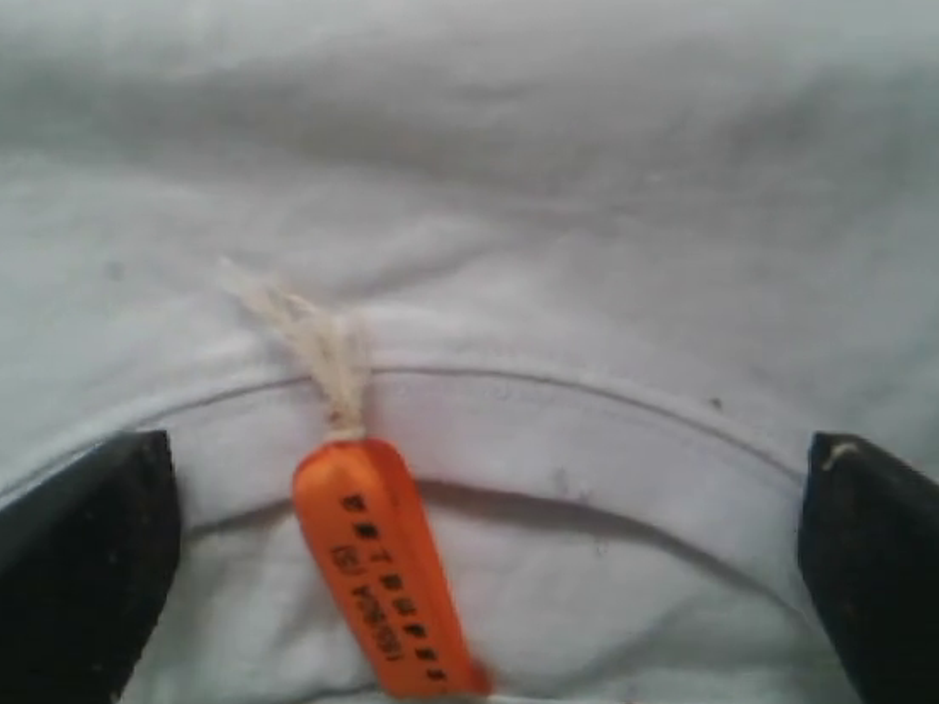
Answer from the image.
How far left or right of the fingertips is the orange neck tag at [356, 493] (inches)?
Left: 0.7 inches
